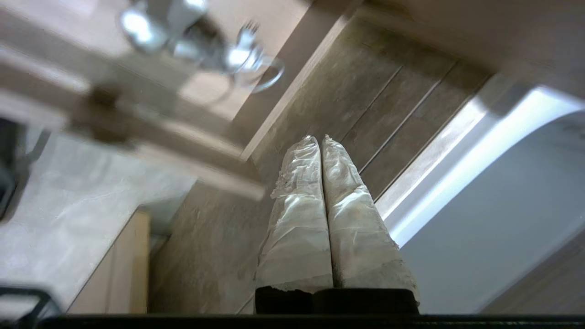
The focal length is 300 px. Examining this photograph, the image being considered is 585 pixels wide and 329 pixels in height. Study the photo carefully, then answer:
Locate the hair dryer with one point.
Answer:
(141,23)

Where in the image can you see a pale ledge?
(480, 150)

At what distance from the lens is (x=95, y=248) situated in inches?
39.22
